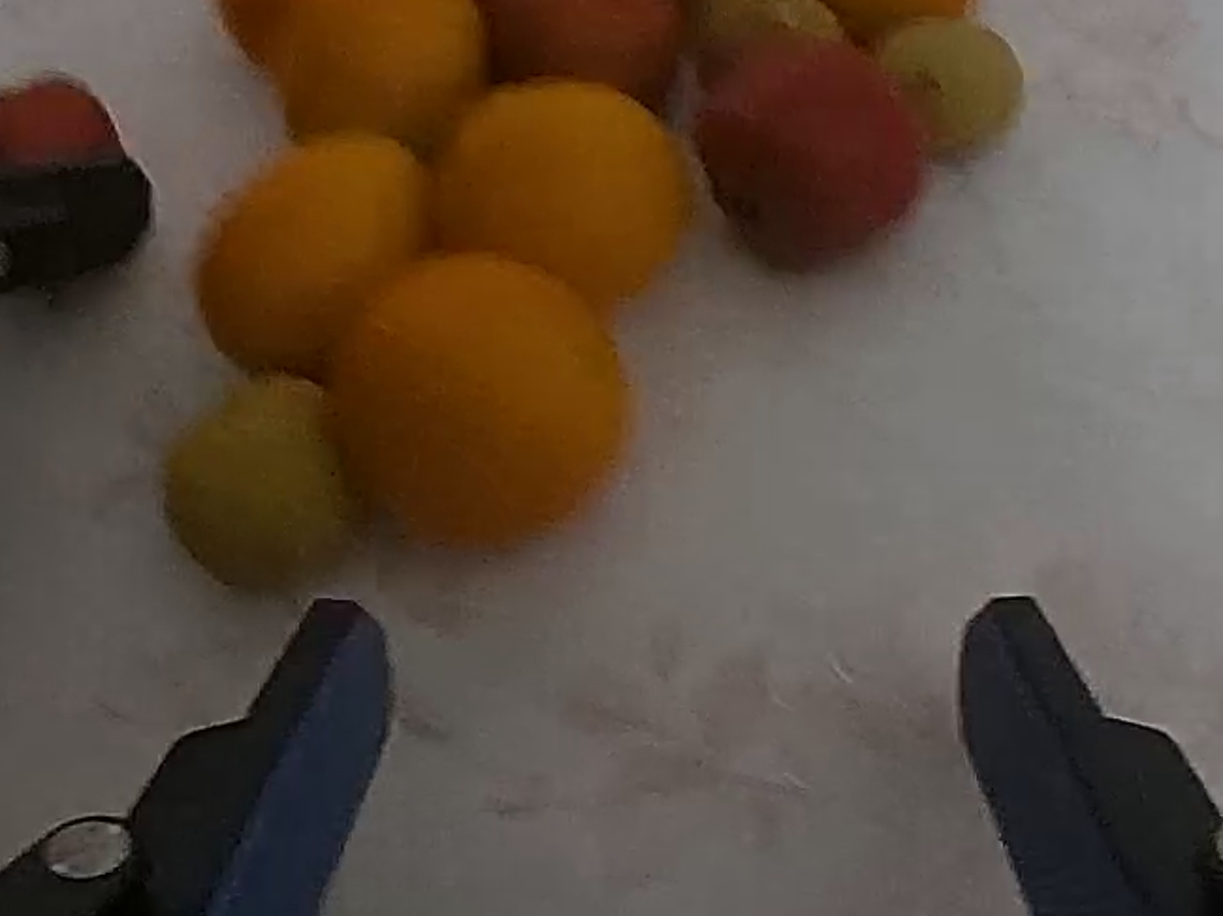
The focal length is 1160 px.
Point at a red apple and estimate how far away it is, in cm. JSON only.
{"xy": [808, 132], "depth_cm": 15.3}
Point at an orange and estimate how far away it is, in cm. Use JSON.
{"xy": [484, 403], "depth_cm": 12.8}
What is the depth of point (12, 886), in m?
0.066
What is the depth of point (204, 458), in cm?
13.4
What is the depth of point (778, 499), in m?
0.150
